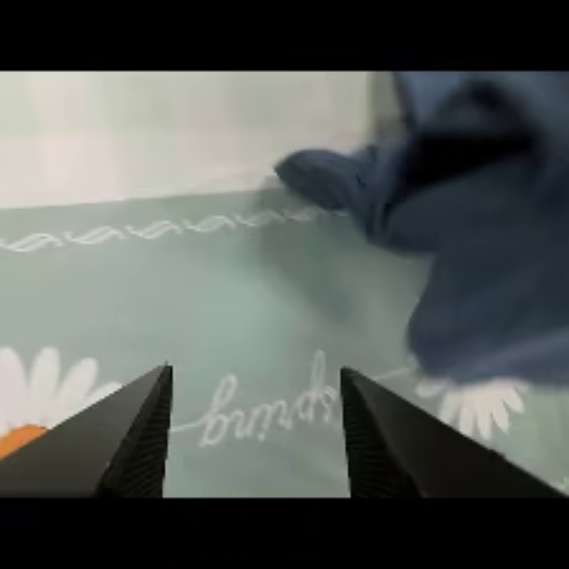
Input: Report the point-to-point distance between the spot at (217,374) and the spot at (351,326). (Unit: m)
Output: 0.102 m.
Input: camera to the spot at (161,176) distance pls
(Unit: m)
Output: 0.366 m.
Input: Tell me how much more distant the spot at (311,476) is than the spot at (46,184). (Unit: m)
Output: 0.052 m.
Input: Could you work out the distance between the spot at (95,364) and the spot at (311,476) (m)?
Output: 0.154 m.
